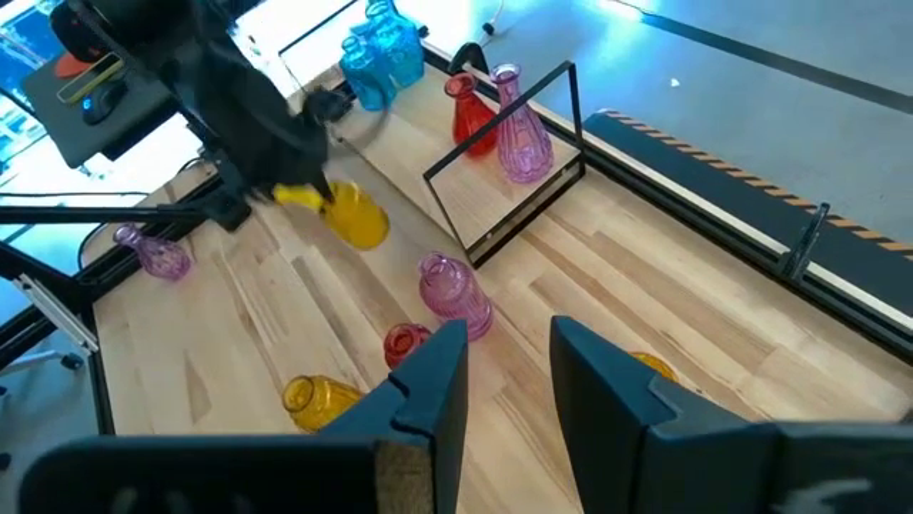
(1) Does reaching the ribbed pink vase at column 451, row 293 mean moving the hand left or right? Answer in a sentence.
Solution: With respect to the fingers, the ribbed pink vase at column 451, row 293 is located on the left.
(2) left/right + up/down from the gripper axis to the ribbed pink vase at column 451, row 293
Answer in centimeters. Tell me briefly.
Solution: It's 2.7cm to the left and 14.7cm down.
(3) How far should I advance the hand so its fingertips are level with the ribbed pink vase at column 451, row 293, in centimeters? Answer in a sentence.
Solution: Along the gripper's pointing direction, the ribbed pink vase at column 451, row 293 lies ahead of the fingertips by 33.8cm.
